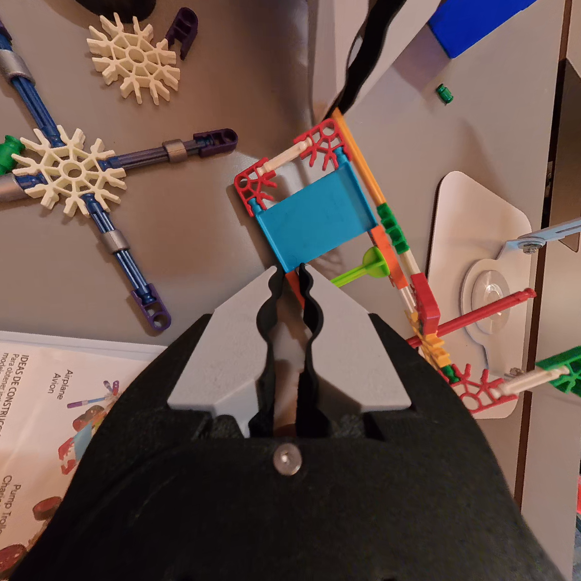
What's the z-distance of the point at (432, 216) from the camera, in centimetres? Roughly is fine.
22 centimetres

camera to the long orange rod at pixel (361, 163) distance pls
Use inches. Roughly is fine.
5 inches

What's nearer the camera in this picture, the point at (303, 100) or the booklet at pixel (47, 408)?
The booklet at pixel (47, 408)

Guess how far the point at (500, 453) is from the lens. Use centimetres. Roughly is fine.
26 centimetres

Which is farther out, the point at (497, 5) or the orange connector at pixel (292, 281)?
The point at (497, 5)

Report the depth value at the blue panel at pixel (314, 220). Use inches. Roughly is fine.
5 inches

